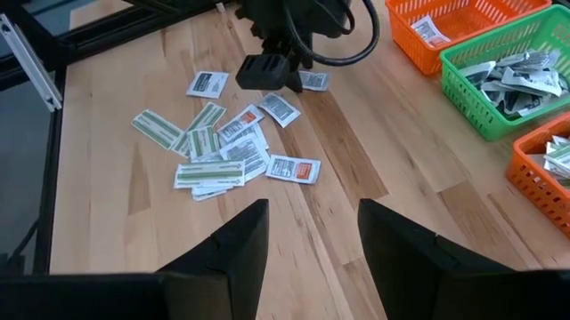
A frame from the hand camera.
**Question:** what length is the white packet at (289, 169)
Options: 13 cm | 3 cm | 29 cm | 6 cm
**Answer:** 6 cm

**Question:** From the camera's point of view, which is nearer: the green-and-white strip packet at (149, 123) or the white packet at (289, 169)?
Options: the green-and-white strip packet | the white packet
**Answer:** the white packet

